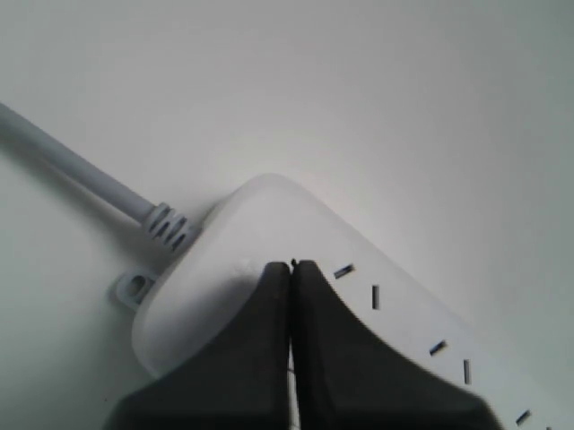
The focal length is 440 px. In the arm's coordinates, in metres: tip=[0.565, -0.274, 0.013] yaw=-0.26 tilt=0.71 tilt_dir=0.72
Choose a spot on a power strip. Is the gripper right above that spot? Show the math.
Power strip: at (270, 221)
Where the gripper would land: (237, 307)
Error right in the image ≈ -0.003 m
Error up in the image ≈ 0.026 m
Image right, in the arm's axes = (cos(yaw), sin(yaw)) = (cos(-0.26), sin(-0.26)) = (0.966, -0.257)
Image up, in the arm's axes = (-sin(yaw), cos(yaw)) = (0.257, 0.966)
Move = error right × image right + error up × image up = -0.003 × (0.966, -0.257) + 0.026 × (0.257, 0.966) = (0.004, 0.026) m
Goal = tip + move = (0.565, -0.274) + (0.004, 0.026) = (0.569, -0.248) m
Length of the move = √(0.004² + 0.026²) = 0.026 m
Lined up (within 0.02 m)? 0.026 ≥ 0.02, so no
